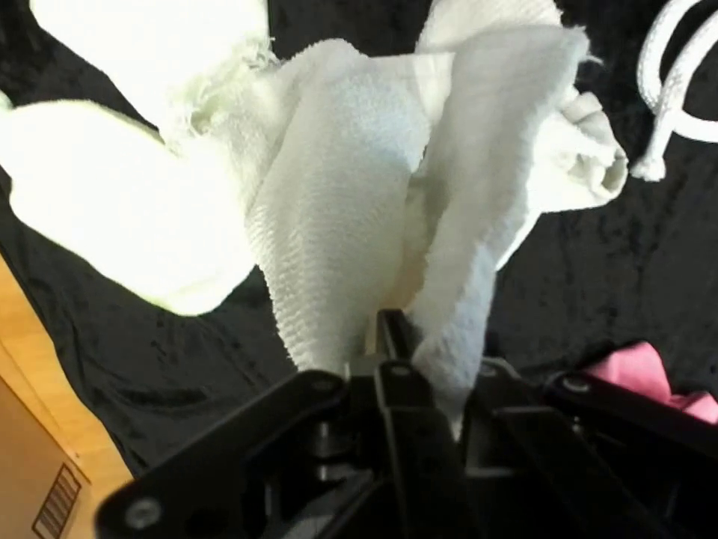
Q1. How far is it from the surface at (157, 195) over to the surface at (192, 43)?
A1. 108mm or so.

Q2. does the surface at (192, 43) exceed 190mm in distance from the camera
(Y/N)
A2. Y

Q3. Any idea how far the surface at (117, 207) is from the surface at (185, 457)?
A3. My estimate is 342mm.

